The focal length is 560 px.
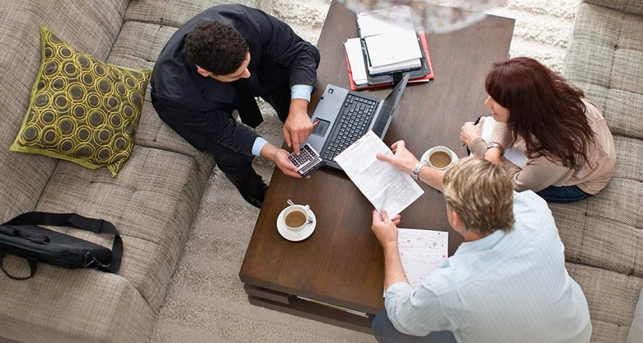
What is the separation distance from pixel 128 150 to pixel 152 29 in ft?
2.00

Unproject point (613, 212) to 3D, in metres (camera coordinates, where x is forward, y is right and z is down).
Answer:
(2.04, 1.07, 0.15)

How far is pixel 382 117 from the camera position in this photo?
1.97m

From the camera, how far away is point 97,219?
210 centimetres

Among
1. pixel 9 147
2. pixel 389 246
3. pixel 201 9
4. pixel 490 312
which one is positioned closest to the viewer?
pixel 490 312

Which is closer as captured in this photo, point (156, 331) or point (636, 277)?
point (636, 277)

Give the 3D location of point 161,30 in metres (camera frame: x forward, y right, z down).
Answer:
(2.49, -0.71, -0.63)

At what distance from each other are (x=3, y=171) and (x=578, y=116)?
6.49 ft

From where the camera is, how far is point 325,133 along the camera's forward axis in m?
1.99

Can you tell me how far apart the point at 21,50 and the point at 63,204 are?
60 centimetres

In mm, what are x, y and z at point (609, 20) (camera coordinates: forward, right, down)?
(2393, 1232, -647)

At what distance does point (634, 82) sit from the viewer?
2.29m

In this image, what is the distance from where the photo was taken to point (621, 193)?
6.81 ft

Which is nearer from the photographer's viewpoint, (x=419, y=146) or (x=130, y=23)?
(x=419, y=146)

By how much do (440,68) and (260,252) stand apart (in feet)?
3.13

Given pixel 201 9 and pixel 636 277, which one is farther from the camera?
pixel 201 9

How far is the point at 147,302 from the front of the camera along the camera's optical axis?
2.12 m

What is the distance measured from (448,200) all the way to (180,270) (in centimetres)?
142

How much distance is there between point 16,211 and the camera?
6.79 feet

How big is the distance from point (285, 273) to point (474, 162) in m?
0.72

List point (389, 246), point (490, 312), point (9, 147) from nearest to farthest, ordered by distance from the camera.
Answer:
point (490, 312), point (389, 246), point (9, 147)

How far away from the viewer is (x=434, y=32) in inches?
86.0

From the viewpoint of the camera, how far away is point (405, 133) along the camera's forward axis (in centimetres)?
199
